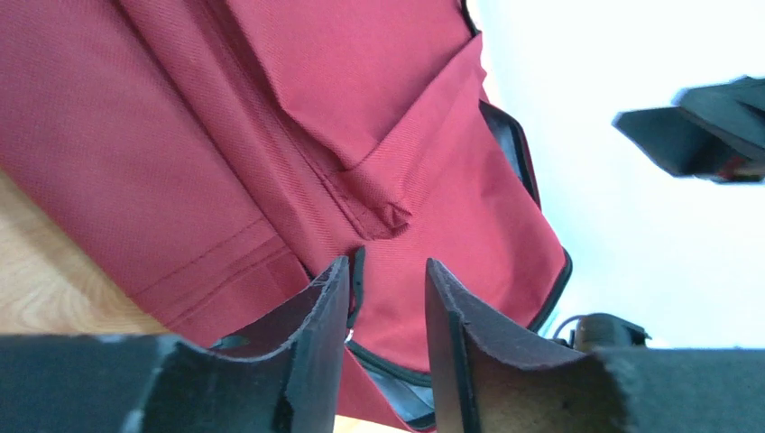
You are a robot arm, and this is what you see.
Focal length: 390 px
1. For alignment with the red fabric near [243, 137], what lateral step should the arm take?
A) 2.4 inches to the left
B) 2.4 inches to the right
A
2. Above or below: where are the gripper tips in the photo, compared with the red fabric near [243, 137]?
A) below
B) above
A
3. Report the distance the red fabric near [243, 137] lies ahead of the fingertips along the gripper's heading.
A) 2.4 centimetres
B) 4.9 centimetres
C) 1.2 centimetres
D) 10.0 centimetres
B
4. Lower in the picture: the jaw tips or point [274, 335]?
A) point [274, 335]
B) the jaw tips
A
